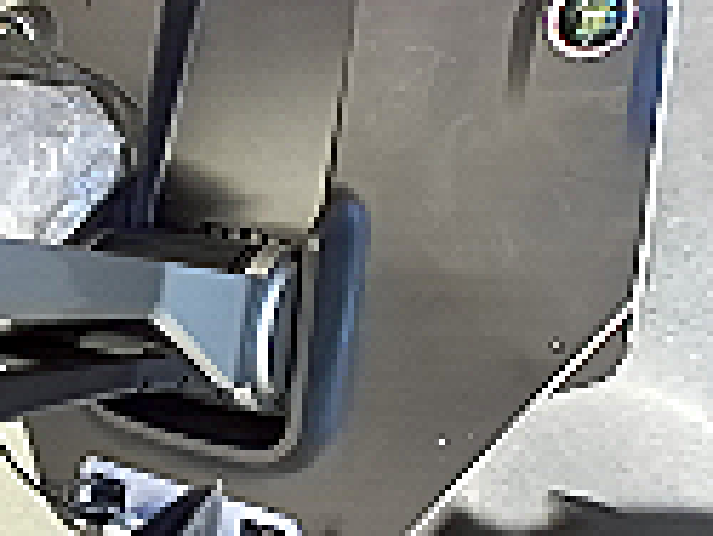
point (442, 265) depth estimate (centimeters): 37.5
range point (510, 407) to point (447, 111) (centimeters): 21.5
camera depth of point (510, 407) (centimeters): 36.0
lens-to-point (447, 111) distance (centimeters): 38.5
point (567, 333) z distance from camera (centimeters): 35.6
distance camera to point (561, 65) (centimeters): 37.0
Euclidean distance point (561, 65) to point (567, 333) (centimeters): 18.5
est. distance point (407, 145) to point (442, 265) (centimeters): 9.4
